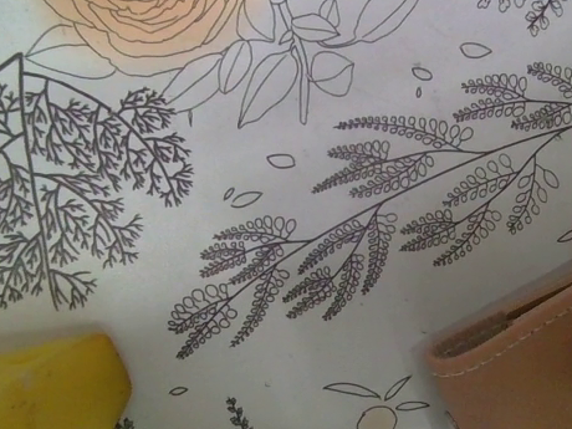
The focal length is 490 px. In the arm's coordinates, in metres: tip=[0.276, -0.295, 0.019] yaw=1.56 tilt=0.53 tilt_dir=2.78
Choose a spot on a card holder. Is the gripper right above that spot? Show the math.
Card holder: pixel (507, 371)
Where the gripper would land: (340, 342)
Error right in the image ≈ 0.030 m
Error up in the image ≈ -0.005 m
Image right, in the arm's axes = (cos(yaw), sin(yaw)) = (cos(1.56), sin(1.56)) = (0.011, 1.000)
Image up, in the arm's axes = (-sin(yaw), cos(yaw)) = (-1.000, 0.011)
Move = error right * image right + error up * image up = 0.030 * (0.011, 1.000) + (-0.005) * (-1.000, 0.011) = (0.005, 0.030) m
Target = tip + move = (0.276, -0.295) + (0.005, 0.030) = (0.281, -0.265) m
Distance to move = sqrt(0.005^2 + 0.030^2) = 0.030 m
Lined up (within 0.02 m)? 0.030 >= 0.02, so no
